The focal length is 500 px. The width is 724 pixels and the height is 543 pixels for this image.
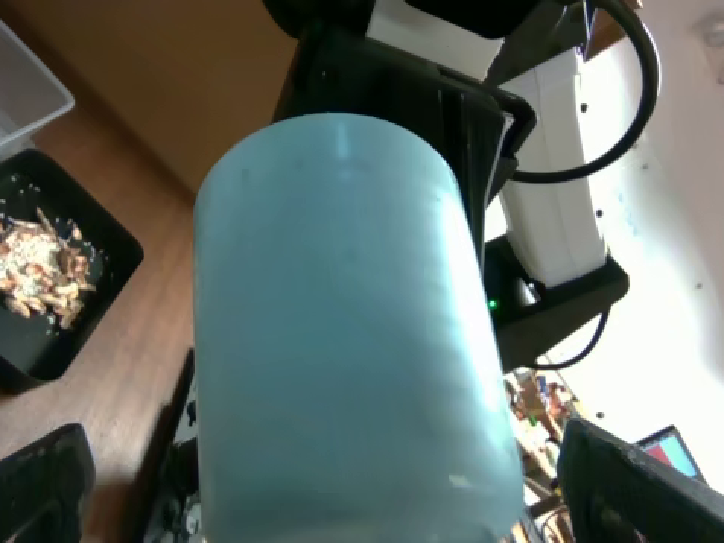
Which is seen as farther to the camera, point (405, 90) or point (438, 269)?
point (405, 90)

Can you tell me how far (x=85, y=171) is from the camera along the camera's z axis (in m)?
0.691

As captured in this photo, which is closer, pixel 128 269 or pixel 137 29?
pixel 128 269

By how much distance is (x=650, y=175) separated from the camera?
8.160 feet

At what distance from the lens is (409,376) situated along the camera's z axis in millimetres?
82

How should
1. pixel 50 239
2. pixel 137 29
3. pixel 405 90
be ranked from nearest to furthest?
pixel 405 90, pixel 50 239, pixel 137 29

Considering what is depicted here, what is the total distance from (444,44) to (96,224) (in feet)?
1.886

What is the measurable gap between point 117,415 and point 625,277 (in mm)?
504

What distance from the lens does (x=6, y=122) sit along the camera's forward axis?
58.3 centimetres

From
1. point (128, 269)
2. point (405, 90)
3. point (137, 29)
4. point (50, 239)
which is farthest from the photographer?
point (137, 29)

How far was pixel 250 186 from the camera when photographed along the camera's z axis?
0.100 m

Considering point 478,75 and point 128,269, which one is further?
point 128,269

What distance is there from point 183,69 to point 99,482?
63.7cm

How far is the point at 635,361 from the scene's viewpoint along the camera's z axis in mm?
2954

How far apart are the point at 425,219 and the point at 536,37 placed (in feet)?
0.658

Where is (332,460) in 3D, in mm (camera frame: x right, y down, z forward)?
(-5, 28, 74)

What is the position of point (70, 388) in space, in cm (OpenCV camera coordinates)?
(-30.0, 12.1, 48.7)

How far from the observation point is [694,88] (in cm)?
231.6

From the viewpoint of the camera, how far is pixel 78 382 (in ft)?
1.630

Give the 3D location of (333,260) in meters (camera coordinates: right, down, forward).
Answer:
(-0.005, -0.002, 0.089)

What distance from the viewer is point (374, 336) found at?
84 millimetres

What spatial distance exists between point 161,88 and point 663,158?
2.427 metres

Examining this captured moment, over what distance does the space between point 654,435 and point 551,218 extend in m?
1.219
